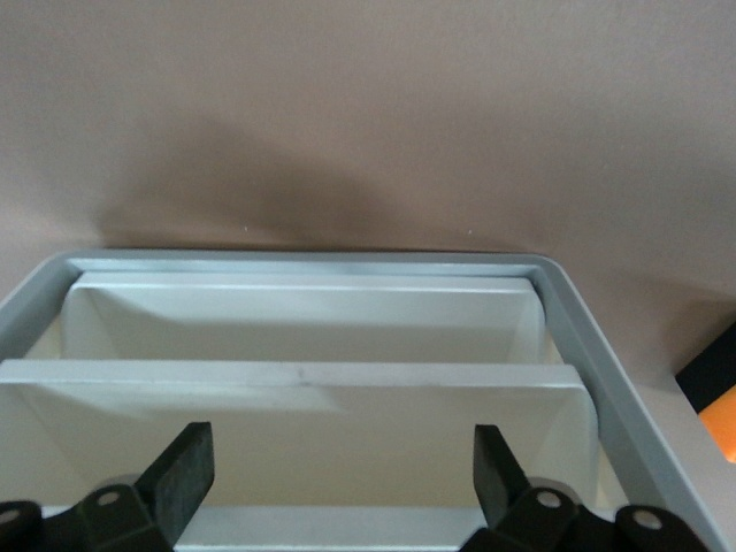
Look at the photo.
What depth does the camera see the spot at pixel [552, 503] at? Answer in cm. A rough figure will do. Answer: 10 cm
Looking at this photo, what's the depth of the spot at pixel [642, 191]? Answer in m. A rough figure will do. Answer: 0.23 m
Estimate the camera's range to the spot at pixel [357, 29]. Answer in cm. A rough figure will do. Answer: 19 cm
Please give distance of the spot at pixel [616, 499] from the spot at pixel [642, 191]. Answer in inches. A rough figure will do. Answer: 6 in
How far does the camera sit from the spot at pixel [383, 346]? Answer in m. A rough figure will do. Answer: 0.26 m
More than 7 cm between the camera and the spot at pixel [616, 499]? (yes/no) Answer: yes
